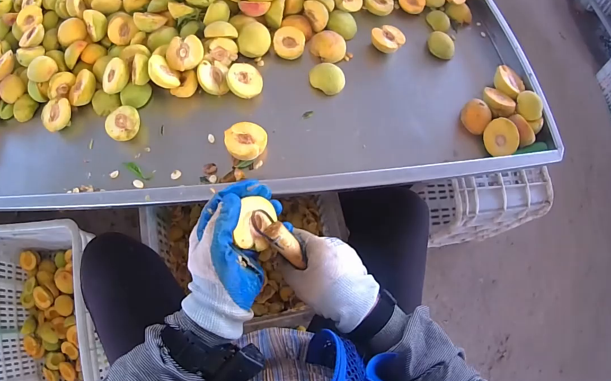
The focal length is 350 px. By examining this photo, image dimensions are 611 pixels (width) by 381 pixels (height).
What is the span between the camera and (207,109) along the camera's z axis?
0.530m

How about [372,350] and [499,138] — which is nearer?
[372,350]

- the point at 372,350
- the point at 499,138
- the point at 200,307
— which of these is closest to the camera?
the point at 200,307

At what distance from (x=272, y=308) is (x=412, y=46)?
58.8 cm

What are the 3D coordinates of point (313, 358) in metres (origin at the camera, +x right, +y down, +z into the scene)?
(0.015, 0.182, 0.348)

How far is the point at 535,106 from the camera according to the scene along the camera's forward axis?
1.730 feet

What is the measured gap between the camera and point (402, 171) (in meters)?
0.457

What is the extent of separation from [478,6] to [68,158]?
915 mm

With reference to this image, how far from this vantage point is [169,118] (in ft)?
1.735

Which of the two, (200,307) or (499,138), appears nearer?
(200,307)

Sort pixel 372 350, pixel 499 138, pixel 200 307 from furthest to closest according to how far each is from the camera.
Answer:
pixel 499 138, pixel 372 350, pixel 200 307

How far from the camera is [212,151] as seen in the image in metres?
0.501

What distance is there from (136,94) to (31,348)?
732mm

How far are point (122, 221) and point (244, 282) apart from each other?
2.230 ft

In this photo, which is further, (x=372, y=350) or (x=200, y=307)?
(x=372, y=350)

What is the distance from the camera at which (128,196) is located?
417 mm

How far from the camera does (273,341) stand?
42.0 cm

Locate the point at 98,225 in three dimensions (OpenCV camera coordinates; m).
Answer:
(-0.549, 0.106, 0.809)

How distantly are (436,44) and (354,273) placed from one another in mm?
470

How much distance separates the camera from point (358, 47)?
592 mm

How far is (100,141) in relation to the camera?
1.611ft

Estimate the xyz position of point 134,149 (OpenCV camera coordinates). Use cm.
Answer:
(-26.6, -6.2, 49.4)

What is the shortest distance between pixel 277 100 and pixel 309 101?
0.168 ft
